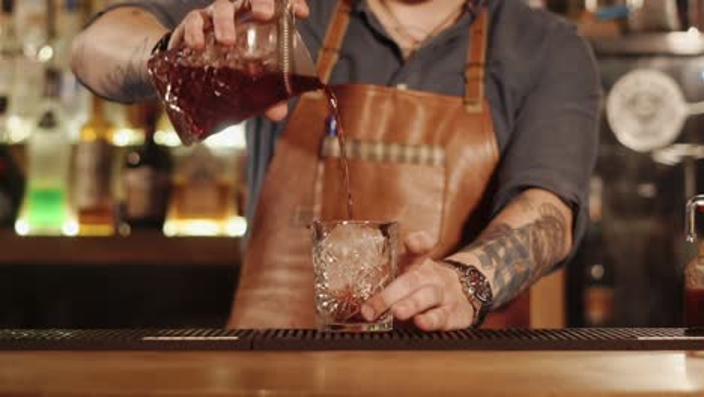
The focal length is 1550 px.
deeper of the bottle on back shelf located at (48, 170) and the rolled shirt sleeve located at (557, 128) ... The bottle on back shelf
the apron strap located at (476, 63) camera depth ... 1.9 m
camera range to pixel (424, 112) ... 1.9 m
